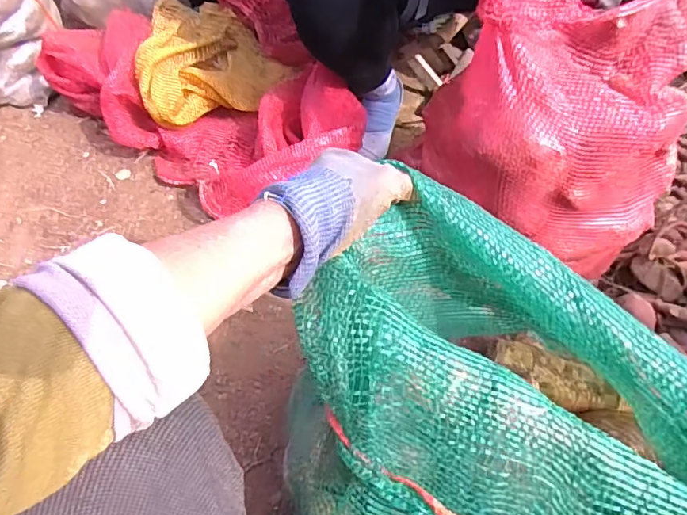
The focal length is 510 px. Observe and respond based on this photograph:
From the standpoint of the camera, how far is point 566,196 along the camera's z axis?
0.609 metres

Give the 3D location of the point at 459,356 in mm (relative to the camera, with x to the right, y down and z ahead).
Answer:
(74, 63, 333)

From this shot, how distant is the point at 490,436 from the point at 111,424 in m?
0.220

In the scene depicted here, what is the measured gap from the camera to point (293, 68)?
1.027 m

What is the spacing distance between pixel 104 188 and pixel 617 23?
0.823 metres

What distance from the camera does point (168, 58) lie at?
86.0 centimetres

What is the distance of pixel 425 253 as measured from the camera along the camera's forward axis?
1.382ft

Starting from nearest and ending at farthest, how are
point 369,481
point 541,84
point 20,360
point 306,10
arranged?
point 20,360, point 369,481, point 541,84, point 306,10

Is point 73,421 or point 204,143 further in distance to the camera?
point 204,143

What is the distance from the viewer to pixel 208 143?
0.912 meters

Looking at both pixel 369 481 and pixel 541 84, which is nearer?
pixel 369 481

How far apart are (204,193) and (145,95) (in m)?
0.200

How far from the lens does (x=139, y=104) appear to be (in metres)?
0.894

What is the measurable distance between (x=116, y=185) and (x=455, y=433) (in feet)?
2.629

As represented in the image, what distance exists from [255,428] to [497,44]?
56.4 cm

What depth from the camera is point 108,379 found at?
21.9 centimetres

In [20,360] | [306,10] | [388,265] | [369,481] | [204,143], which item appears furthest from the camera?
[204,143]

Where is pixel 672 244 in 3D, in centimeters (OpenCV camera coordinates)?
(49.7, -2.1, 79.3)

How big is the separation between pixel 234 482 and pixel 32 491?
0.381 ft

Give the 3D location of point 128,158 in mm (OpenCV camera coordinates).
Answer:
(-408, -188, 954)

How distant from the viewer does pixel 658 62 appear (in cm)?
60.1

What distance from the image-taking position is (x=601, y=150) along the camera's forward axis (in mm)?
584
